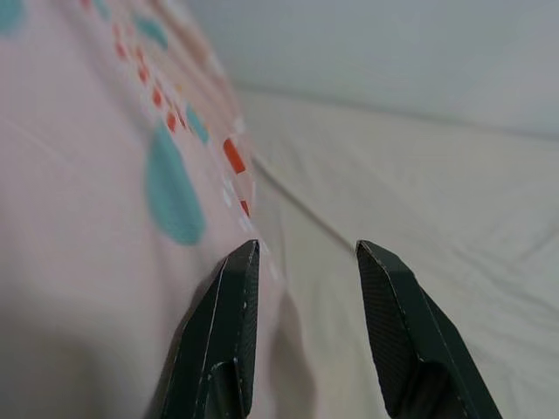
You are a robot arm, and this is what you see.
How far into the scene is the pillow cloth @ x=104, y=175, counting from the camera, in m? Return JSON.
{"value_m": 0.078}

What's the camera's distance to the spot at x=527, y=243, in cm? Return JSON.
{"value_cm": 60.6}

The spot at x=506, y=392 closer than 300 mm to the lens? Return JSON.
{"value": false}

